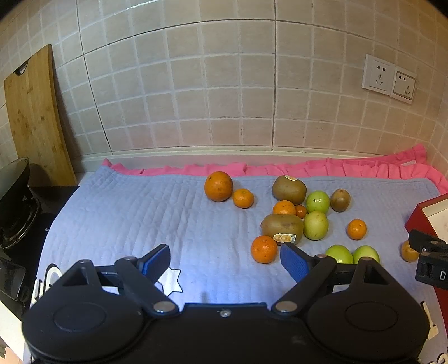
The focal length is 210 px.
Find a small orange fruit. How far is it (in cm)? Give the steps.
Location: (263, 249)
Edge pixels: (264, 235), (264, 263)
Apparent size = 263 - 235 = 28 px
Actual size ≈ 4.2 cm
Depth = focal length · actual size / apparent size = 210 · 4.2 / 28 = 31.5 cm
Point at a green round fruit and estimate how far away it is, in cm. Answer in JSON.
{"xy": [318, 201], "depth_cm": 34.8}
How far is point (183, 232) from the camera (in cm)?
35.5
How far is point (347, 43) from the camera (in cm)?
29.0
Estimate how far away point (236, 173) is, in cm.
45.9
